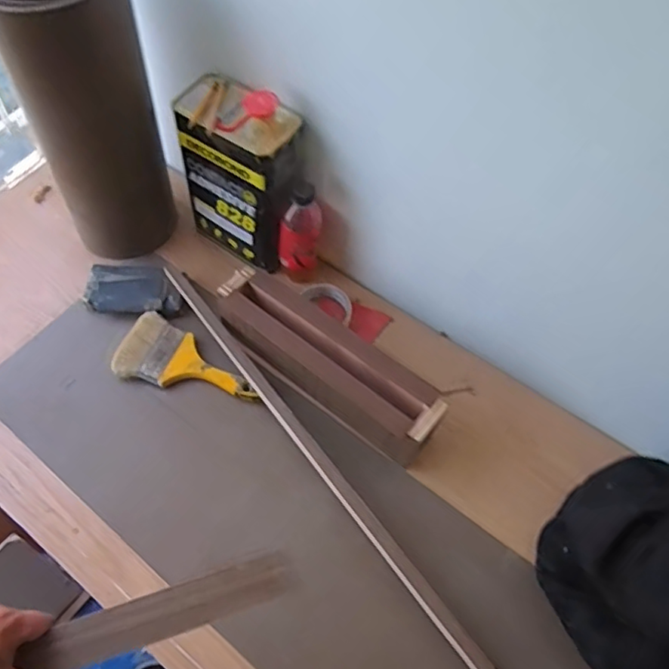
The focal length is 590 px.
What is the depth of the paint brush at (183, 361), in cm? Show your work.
Edges: (110, 363), (259, 397)
True span parallel to the image plane ≈ 22.5 cm
Span in the image = sqrt((259 - 110)^2 + (397 - 363)^2) = 153 px
Distance from the camera = focal length * true span / span in the image = 590 * 22.5 / 153 = 86.8 cm
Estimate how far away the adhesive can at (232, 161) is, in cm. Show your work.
Edges: (244, 83), (244, 262)
True span parallel to the image plane ≈ 26.0 cm
Span in the image = 262 - 83 = 179 px
Distance from the camera = focal length * true span / span in the image = 590 * 26.0 / 179 = 85.7 cm
